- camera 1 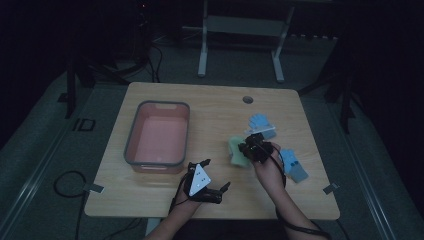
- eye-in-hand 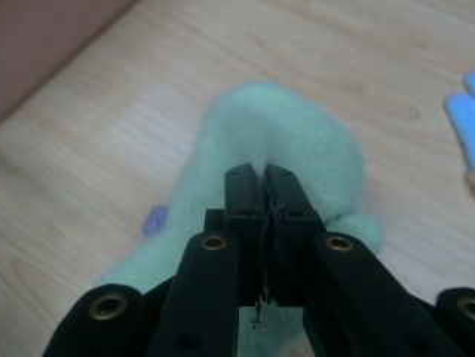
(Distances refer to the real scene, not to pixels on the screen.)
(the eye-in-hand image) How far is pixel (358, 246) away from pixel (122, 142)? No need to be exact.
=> The direct distance between pixel (358, 246) and pixel (122, 142) works out to 0.18 metres.
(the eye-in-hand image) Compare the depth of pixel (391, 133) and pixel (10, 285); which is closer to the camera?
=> Of pixel (391, 133) and pixel (10, 285), the lower depth value goes to pixel (10, 285).
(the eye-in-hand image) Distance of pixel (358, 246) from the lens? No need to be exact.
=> Looking through the camera, pixel (358, 246) is about 0.07 metres away.
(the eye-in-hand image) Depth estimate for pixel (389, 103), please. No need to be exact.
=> The depth of pixel (389, 103) is 0.23 metres.
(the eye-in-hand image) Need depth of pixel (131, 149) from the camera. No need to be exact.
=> The camera sees pixel (131, 149) at a depth of 0.21 metres.
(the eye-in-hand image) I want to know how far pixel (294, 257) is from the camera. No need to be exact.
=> The estimated depth of pixel (294, 257) from the camera is 0.08 metres.
